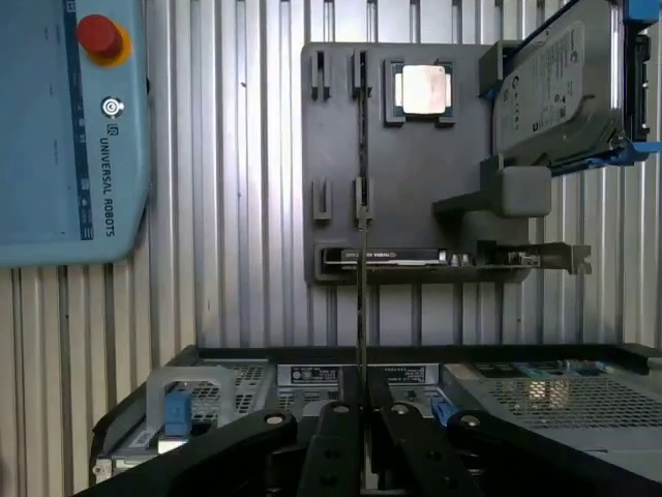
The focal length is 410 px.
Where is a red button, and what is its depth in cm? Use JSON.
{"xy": [99, 36], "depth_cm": 30.1}
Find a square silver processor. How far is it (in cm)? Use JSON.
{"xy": [424, 93], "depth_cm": 35.2}
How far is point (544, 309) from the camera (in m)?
0.38
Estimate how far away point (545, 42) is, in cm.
28.7
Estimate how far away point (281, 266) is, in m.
0.37
